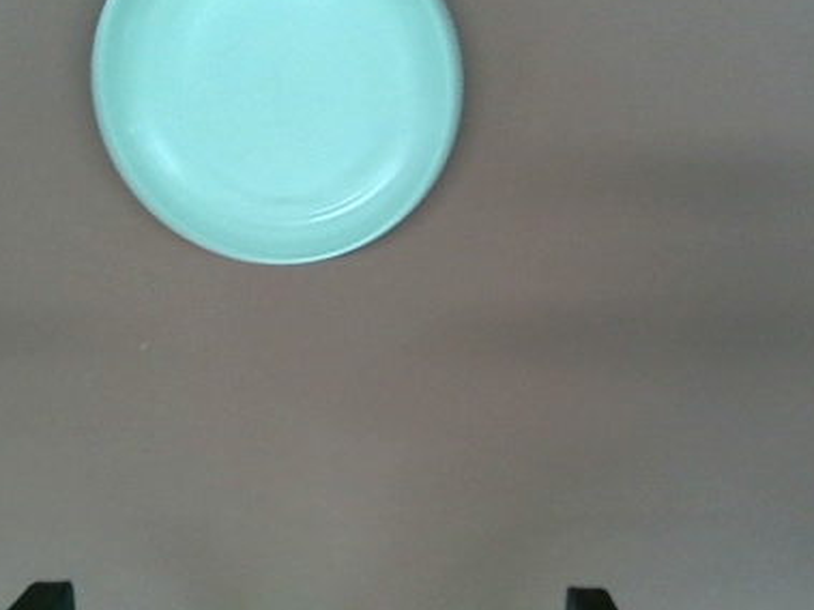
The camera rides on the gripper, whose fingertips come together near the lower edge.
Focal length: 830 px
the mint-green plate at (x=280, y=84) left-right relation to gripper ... Left
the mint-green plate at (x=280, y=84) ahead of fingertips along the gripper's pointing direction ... 33.0 cm
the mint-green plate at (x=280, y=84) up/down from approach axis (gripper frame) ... Up: 14.8 cm
